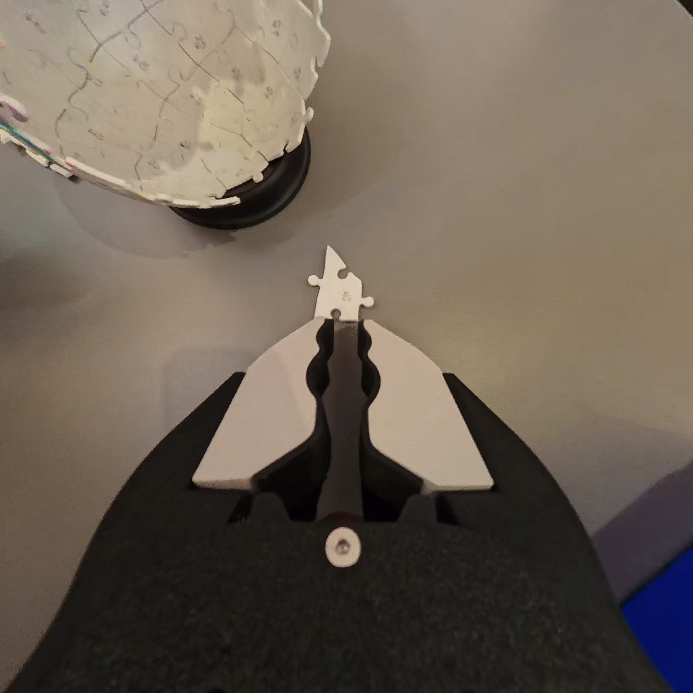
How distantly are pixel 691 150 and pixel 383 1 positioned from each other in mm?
202

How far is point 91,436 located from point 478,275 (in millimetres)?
220

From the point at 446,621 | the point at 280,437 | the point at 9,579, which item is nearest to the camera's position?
the point at 446,621

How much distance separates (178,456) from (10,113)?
0.10 meters

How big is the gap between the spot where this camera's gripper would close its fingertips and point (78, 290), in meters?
0.15

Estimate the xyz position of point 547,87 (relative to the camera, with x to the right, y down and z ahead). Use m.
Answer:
(0.118, -0.153, 0.172)

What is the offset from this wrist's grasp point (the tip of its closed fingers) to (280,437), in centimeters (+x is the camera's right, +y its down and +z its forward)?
(-1.6, 3.3, -7.1)

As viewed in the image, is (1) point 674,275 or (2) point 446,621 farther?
(1) point 674,275

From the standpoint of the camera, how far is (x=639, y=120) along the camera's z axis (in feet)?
0.56

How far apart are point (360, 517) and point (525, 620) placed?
0.11 m

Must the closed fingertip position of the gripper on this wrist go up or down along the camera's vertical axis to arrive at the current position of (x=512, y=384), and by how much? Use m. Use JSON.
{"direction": "down", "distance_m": 0.031}

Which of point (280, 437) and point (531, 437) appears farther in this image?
point (531, 437)

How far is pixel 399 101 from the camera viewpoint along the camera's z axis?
17.1 centimetres

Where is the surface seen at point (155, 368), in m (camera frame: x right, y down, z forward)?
(-0.100, 0.012, 0.152)

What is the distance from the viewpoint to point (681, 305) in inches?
6.19

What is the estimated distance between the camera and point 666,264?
160mm

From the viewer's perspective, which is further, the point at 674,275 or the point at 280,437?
the point at 674,275

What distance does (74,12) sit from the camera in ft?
0.41

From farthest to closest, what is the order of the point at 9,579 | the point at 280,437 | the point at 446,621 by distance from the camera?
the point at 9,579
the point at 280,437
the point at 446,621

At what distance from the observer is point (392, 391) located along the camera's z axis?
86 mm

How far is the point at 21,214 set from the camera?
161 mm

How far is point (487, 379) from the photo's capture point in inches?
6.02

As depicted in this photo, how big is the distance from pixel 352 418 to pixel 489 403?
0.236 ft

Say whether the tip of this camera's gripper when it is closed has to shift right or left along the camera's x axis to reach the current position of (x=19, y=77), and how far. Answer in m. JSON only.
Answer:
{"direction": "left", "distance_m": 0.124}

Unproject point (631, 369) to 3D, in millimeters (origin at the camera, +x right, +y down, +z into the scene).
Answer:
(150, 12, 153)

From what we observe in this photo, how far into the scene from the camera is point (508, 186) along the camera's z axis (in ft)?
0.54

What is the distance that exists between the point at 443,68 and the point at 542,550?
0.24 meters
